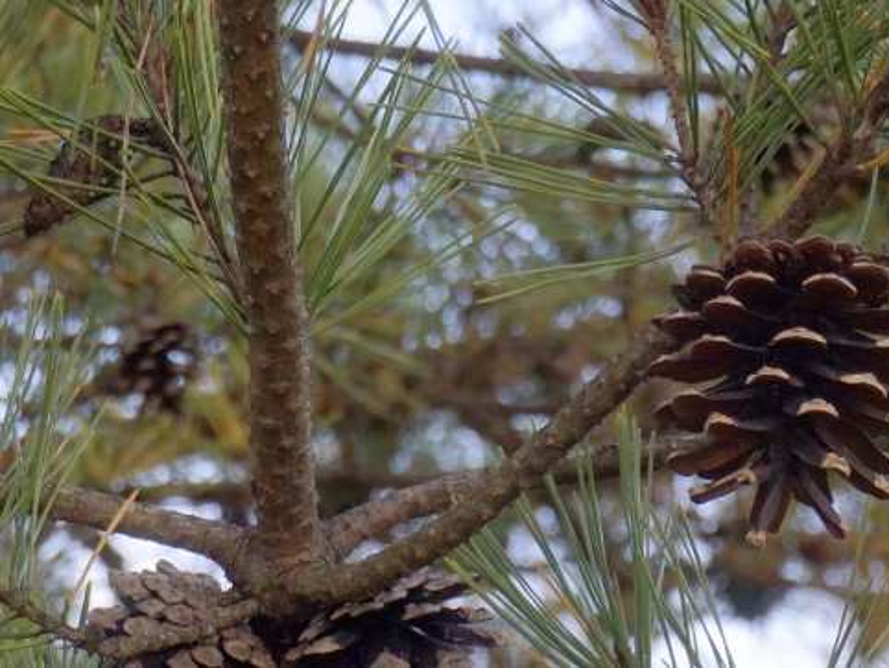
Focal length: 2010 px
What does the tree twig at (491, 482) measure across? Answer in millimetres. 7
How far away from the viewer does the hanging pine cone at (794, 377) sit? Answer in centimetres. 34.2
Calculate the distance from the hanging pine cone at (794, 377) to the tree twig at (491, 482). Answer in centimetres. 5.5
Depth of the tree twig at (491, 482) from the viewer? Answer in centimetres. 34.5
